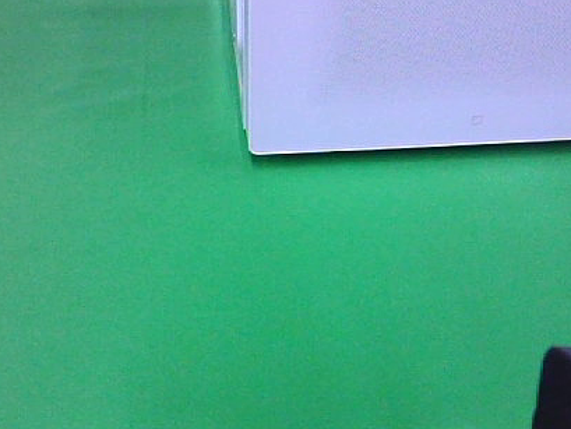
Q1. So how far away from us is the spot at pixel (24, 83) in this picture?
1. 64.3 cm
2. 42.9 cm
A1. 1

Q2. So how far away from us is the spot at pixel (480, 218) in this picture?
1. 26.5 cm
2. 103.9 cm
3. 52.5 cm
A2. 3

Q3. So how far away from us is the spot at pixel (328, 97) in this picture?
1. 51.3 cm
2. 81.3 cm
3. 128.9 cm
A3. 1

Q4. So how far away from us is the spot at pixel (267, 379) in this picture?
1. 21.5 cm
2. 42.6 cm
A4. 2

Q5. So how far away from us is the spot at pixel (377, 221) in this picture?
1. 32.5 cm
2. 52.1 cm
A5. 2

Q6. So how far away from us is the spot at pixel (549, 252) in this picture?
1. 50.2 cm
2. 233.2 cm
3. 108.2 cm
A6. 1

